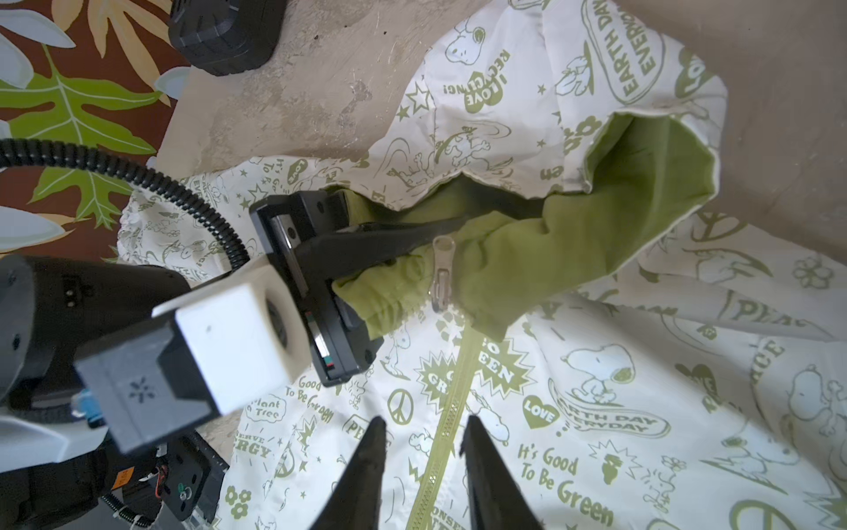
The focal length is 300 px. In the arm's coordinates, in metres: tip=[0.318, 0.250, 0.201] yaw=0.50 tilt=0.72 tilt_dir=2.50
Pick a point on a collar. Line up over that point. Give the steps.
Collar: pixel (528, 257)
Spot straight below the gripper: (493, 362)
Error right in the picture ≈ 0.034 m
Error up in the picture ≈ 0.062 m
Picture right, in the arm's axes = (cos(yaw), sin(yaw)) = (cos(0.50), sin(0.50)) = (0.878, 0.479)
Picture up, in the arm's axes = (-sin(yaw), cos(yaw)) = (-0.479, 0.878)
Move = error right * picture right + error up * picture up = 0.034 * (0.878, 0.479) + 0.062 * (-0.479, 0.878) = (0.000, 0.071) m
New position = tip + move = (0.318, 0.250) + (0.000, 0.071) = (0.318, 0.321) m
Length of the move = sqrt(0.000^2 + 0.071^2) = 0.071 m
Lined up to begin with (within 0.02 m)? 0.071 >= 0.02, so no
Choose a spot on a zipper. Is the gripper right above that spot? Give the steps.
Zipper: pixel (451, 414)
Spot straight below the gripper: (493, 362)
Error right in the picture ≈ -0.040 m
Error up in the picture ≈ -0.046 m
Picture right, in the arm's axes = (cos(yaw), sin(yaw)) = (cos(0.50), sin(0.50)) = (0.878, 0.479)
Picture up, in the arm's axes = (-sin(yaw), cos(yaw)) = (-0.479, 0.878)
Move = error right * picture right + error up * picture up = -0.040 * (0.878, 0.479) + (-0.046) * (-0.479, 0.878) = (-0.013, -0.060) m
New position = tip + move = (0.318, 0.250) + (-0.013, -0.060) = (0.305, 0.190) m
Length of the move = sqrt((-0.013)^2 + (-0.060)^2) = 0.061 m
Lined up (within 0.02 m)? 0.061 >= 0.02, so no
